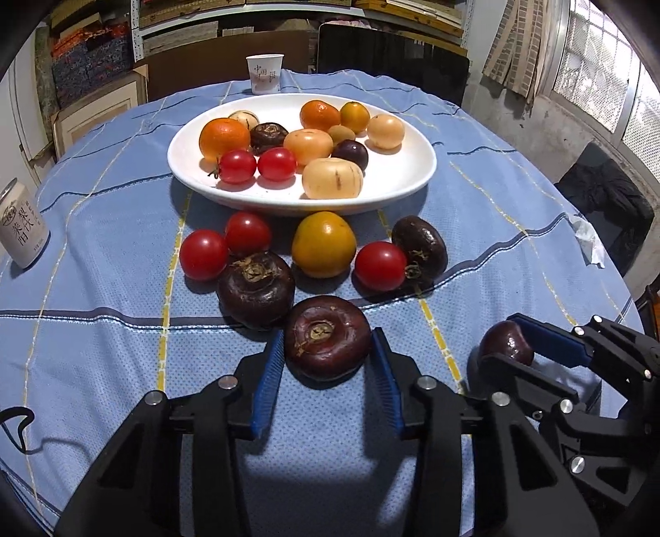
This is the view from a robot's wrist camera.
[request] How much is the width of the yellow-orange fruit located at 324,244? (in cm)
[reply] I'd put it at 3.5 centimeters.
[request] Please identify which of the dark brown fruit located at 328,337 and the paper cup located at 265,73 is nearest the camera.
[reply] The dark brown fruit is the nearer one.
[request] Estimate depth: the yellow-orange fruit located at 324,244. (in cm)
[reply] Close to 13.4 centimeters.
